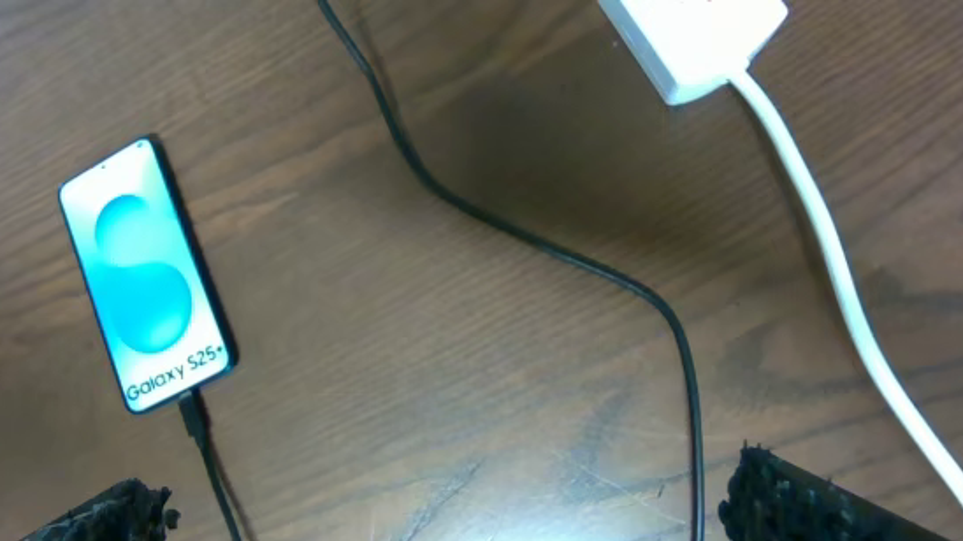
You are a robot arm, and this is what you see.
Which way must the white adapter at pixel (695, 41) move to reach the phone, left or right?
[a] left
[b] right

a

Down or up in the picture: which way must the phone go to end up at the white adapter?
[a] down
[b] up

b

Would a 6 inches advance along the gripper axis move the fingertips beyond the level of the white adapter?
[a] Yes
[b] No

b

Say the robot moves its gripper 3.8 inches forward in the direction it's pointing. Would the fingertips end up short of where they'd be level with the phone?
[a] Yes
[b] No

a

